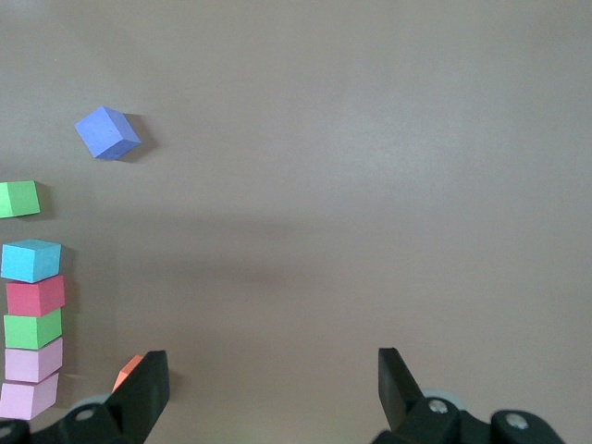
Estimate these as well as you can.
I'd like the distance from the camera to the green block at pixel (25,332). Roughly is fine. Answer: 63 cm.
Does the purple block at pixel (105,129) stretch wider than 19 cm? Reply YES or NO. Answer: NO.
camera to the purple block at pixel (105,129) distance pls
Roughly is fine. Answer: 57 cm.
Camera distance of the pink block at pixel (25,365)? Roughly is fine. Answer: 64 cm.
